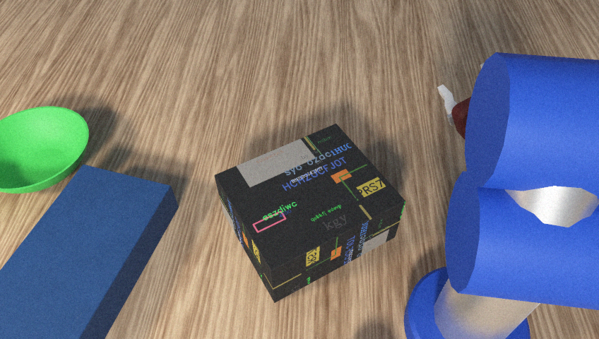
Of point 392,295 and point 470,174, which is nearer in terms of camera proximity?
point 470,174

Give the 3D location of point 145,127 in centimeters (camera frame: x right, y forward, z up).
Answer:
(-24.4, 71.4, 6.6)

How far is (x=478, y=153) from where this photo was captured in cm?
33.2

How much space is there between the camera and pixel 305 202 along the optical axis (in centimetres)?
52.1

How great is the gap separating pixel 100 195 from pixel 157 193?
0.071 metres

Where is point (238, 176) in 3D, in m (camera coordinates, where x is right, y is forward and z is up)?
(-0.074, 0.545, -0.009)

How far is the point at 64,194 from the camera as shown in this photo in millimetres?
569

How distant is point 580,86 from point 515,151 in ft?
0.182

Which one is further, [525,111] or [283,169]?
[283,169]

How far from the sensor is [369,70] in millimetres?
802

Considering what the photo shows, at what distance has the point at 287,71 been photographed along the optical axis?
2.628 ft

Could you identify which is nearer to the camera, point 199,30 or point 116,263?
point 116,263

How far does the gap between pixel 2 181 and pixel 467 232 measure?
61.1 cm

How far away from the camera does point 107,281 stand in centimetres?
49.3

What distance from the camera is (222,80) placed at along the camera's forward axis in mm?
786

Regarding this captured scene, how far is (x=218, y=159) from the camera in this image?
0.670 m

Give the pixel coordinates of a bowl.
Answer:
(40, 147)

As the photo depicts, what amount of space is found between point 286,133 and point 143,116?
0.234 meters
